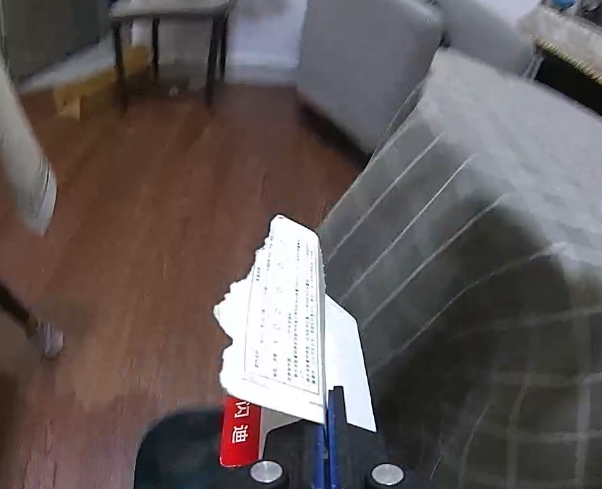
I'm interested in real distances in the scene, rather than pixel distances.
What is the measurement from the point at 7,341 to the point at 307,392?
811mm

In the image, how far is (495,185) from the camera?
185 millimetres

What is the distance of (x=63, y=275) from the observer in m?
0.753

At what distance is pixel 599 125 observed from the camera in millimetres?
399

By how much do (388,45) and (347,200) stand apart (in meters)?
0.773

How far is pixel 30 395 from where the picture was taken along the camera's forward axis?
54.2 centimetres

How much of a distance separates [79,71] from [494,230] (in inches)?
90.17

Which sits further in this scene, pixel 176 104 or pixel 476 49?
pixel 176 104

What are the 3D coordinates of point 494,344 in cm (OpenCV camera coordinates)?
(12.4, 6.1, 22.0)

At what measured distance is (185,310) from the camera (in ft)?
2.388

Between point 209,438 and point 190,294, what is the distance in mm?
438

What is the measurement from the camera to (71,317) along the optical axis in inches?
26.74

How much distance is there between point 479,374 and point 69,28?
8.826 feet

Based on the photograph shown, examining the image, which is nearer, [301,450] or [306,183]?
[301,450]

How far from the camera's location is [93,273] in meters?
0.768

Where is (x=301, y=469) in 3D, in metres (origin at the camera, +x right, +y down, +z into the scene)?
(-0.001, 0.050, 0.077)

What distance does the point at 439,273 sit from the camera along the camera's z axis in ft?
0.726

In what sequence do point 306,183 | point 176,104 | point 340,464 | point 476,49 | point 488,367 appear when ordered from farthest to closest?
point 176,104 → point 476,49 → point 306,183 → point 488,367 → point 340,464

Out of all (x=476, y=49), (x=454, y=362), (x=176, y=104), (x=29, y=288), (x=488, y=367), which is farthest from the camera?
(x=176, y=104)

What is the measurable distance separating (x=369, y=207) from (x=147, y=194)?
0.848 m

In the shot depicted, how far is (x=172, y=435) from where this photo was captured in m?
0.317

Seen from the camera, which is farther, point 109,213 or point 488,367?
point 109,213

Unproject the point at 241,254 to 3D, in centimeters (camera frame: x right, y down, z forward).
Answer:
(-13.3, 2.2, 85.6)
